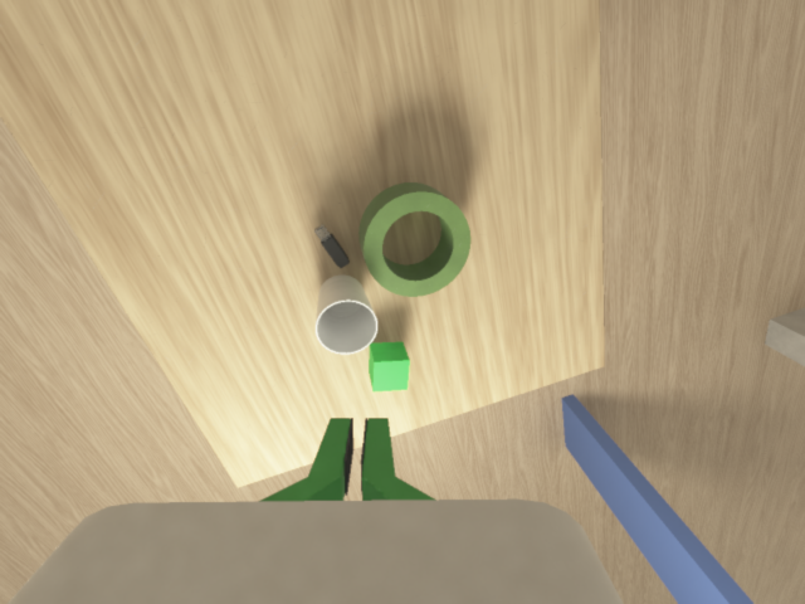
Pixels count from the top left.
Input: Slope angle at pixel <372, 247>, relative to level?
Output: 0°.
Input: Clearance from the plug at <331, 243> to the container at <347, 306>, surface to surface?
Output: 1.2 cm.
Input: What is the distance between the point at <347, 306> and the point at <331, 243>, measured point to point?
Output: 8.4 cm.
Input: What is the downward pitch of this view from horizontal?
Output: 61°.
